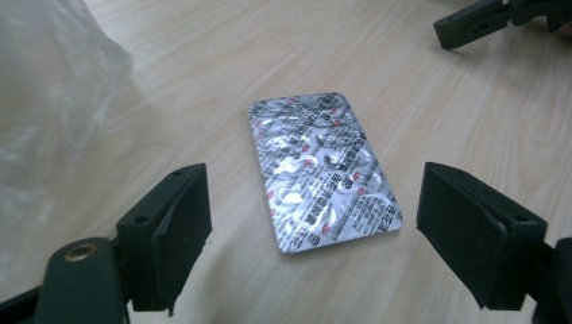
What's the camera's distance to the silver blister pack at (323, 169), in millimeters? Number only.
140
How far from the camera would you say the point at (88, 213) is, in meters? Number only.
0.128
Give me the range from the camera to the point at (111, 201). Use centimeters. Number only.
13.2
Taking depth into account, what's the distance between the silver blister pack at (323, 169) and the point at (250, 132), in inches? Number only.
1.8
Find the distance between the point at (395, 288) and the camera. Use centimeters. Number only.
12.1
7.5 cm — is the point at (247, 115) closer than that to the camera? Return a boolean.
False
